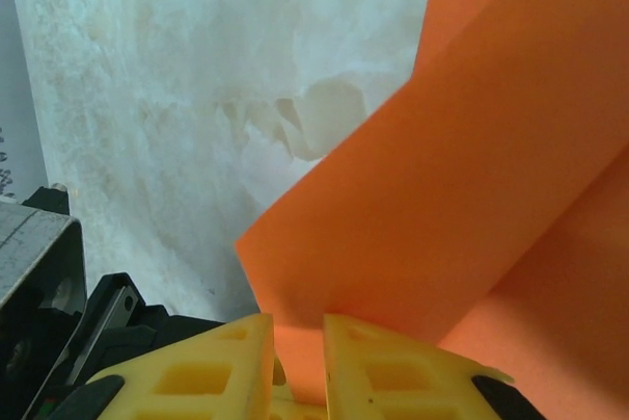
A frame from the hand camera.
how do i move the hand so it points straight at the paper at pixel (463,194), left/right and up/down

Jog 0.032 m to the right and 0.035 m up.

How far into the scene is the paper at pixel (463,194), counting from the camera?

The camera is 0.079 m from the paper at pixel (463,194).

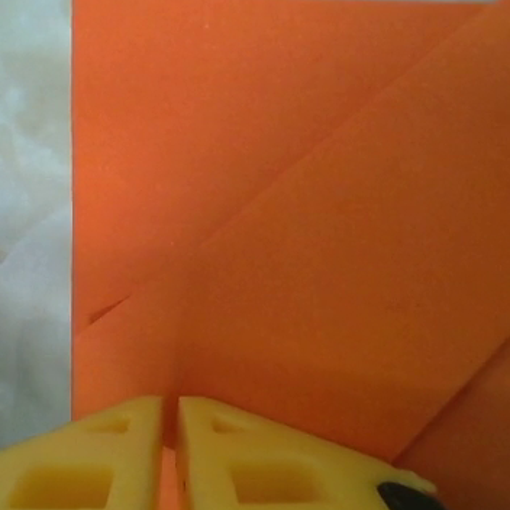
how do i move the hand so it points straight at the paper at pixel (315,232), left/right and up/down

Jog 0.017 m to the right and 0.038 m up.

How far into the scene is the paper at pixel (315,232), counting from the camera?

The camera is 0.072 m from the paper at pixel (315,232).

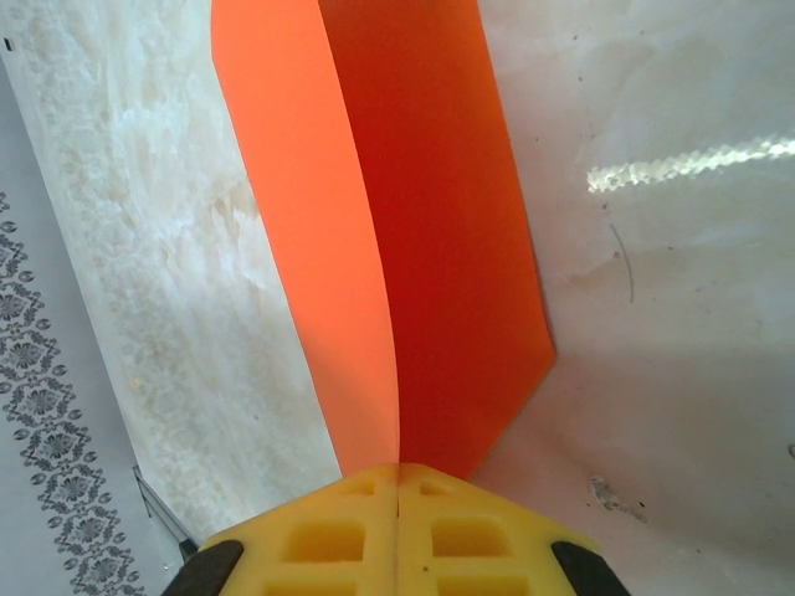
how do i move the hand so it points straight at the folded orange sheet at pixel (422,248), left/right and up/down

Jog 0.004 m to the right and 0.045 m up.

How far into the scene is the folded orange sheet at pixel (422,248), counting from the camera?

The camera is 0.083 m from the folded orange sheet at pixel (422,248).

